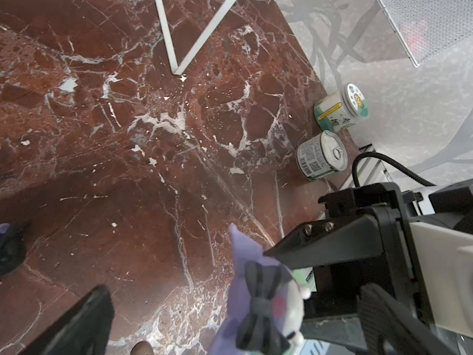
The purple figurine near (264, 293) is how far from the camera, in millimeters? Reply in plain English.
In this image, the depth of the purple figurine near (264, 293) is roughly 105 mm.
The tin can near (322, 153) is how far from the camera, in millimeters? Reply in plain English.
In this image, the depth of the tin can near (322, 153) is roughly 461 mm.
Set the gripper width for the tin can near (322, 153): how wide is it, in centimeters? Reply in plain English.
Edge to edge, the tin can near (322, 153) spans 9.6 cm.
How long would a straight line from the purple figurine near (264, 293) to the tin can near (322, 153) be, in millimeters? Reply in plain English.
The distance of the purple figurine near (264, 293) from the tin can near (322, 153) is about 386 mm.
